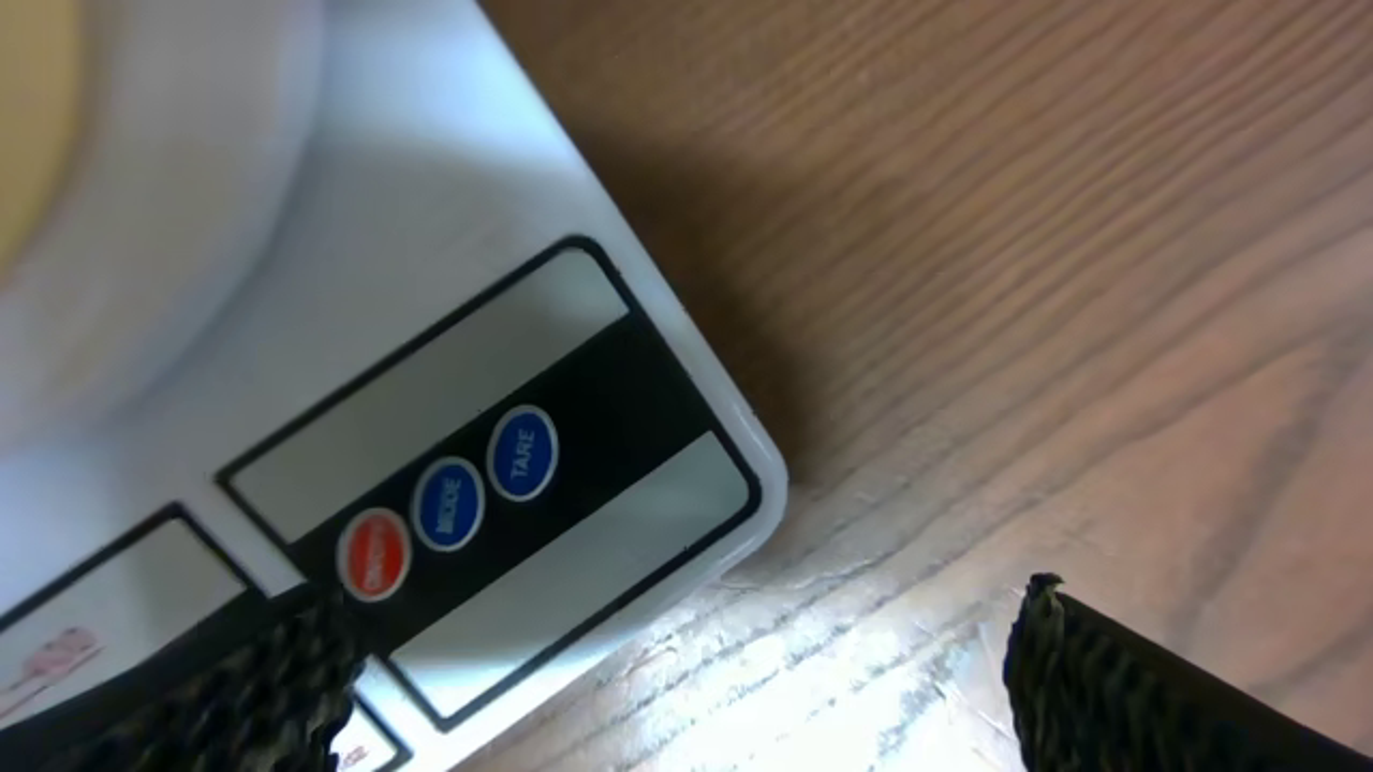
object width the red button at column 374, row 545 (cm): 1
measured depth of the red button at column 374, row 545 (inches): 4
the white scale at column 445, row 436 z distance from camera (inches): 4
